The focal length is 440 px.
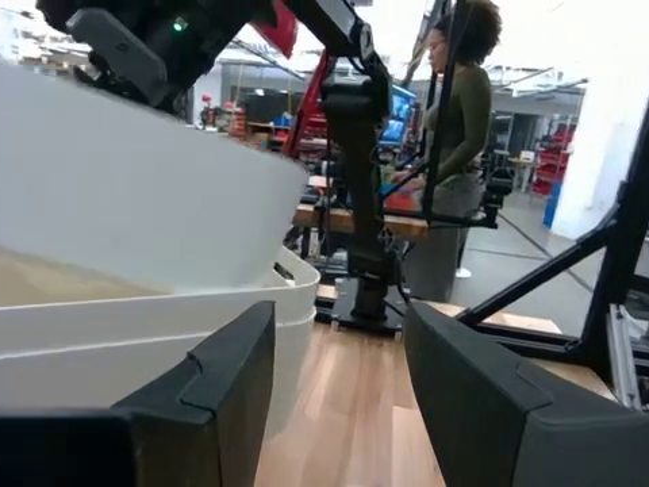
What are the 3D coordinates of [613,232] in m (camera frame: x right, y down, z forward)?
(0.426, -0.017, 0.658)

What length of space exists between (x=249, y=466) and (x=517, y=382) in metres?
0.048

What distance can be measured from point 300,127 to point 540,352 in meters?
0.523

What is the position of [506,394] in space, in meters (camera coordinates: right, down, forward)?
(0.026, 0.022, 0.064)

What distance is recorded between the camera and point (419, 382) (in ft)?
0.308

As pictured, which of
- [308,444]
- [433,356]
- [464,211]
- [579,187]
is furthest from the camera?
[579,187]

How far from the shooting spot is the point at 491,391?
0.067 metres

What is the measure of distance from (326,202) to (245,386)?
67.37 inches

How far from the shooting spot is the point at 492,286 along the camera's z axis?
127.63 inches

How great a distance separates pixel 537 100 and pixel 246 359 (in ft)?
18.825

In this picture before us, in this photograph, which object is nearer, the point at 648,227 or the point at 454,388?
the point at 454,388

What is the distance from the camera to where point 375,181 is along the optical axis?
2.123ft

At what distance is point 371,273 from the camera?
2.412 feet

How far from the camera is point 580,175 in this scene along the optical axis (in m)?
4.493

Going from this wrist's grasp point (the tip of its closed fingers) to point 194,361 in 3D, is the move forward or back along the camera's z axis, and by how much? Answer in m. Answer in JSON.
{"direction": "back", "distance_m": 0.040}

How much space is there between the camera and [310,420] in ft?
1.674

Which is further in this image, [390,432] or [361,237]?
[361,237]

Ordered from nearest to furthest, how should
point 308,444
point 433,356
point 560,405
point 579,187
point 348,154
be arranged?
point 560,405
point 433,356
point 308,444
point 348,154
point 579,187

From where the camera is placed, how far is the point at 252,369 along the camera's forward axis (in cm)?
7.6

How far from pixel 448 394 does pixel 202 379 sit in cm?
4.4

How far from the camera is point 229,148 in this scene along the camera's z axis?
21.1 cm

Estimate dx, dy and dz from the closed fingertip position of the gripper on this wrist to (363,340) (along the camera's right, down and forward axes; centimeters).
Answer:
(5.6, 13.8, 60.6)

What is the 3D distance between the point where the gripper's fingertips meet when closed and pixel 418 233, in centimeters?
157.6

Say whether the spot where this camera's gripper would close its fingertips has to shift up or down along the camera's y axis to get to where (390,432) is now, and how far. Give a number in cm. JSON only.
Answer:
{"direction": "down", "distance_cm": 19.8}

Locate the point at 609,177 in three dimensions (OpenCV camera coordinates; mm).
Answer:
(2726, -629, 4278)

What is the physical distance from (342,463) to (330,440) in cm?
3.5

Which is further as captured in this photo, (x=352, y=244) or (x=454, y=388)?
(x=352, y=244)
